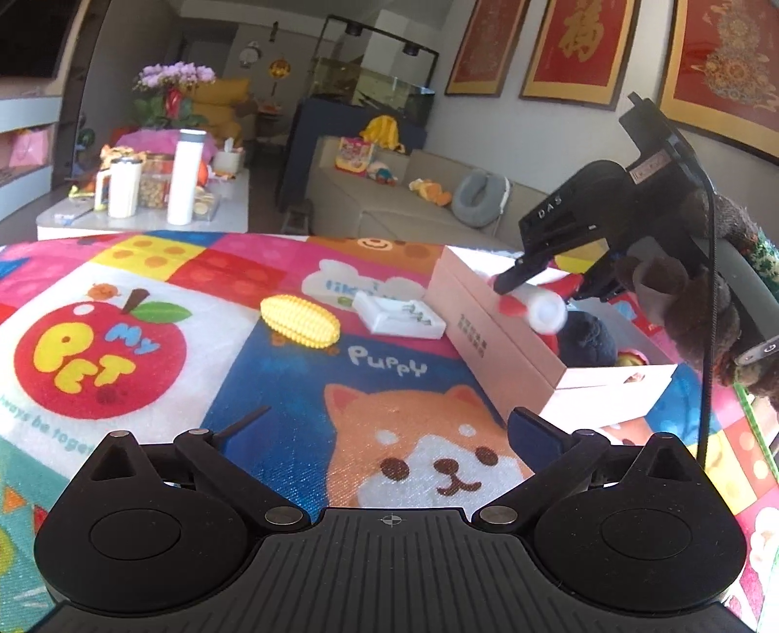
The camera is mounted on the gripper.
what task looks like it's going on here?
it looks like toys and small items are being moved between the colorful mat and an open box.
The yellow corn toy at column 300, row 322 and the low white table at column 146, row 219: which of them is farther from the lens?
low white table
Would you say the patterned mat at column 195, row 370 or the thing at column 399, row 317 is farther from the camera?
thing at column 399, row 317
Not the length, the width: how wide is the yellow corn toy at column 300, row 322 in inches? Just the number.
1.2
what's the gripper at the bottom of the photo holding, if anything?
nothing, its jaws are open and empty
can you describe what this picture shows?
a black gripper faces a bright cartoon mat with a yellow corn toy, a white packet and an open pink box that a second gripper is reaching into, with a living room behind.
